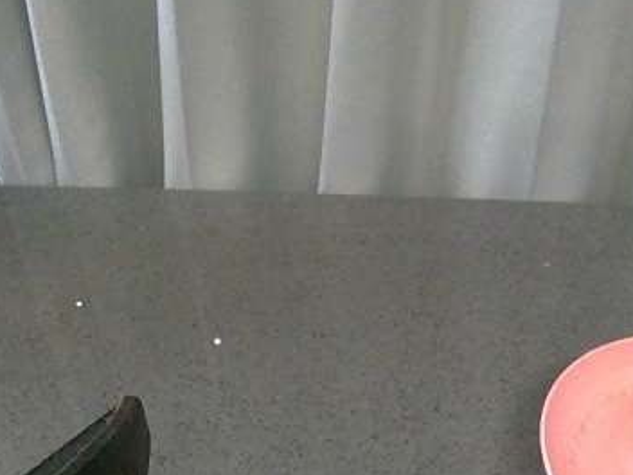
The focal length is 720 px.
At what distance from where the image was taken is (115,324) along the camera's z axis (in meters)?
0.540

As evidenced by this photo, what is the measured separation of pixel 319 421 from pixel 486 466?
0.105 meters

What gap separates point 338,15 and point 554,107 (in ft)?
0.706

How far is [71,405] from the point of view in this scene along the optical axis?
46.3cm

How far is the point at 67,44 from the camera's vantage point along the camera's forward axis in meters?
0.666

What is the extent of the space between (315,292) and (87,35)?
0.320 metres

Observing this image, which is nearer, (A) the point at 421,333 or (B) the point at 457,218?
(A) the point at 421,333

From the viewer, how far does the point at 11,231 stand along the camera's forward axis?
26.63 inches

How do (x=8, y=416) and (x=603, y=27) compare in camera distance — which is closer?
(x=8, y=416)

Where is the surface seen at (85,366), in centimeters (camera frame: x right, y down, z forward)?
(-15.8, 8.8, 49.8)

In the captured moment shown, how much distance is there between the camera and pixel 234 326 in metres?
0.531

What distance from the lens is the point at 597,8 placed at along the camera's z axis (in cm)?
61.0

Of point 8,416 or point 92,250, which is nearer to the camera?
point 8,416

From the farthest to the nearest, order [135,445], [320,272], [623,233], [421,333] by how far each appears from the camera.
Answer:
[623,233]
[320,272]
[421,333]
[135,445]

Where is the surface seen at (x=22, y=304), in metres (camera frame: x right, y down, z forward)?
(-0.228, 0.053, 0.570)

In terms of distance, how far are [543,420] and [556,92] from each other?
0.364 meters

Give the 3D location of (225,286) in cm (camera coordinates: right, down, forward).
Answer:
(-7.2, 4.0, 58.0)

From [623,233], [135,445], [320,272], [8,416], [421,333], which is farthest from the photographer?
[623,233]

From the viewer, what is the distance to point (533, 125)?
66.1 cm

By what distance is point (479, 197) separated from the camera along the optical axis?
0.714 m

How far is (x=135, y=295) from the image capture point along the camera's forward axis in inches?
22.59

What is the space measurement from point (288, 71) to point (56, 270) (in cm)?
27.4

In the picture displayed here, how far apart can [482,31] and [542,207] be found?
179 millimetres
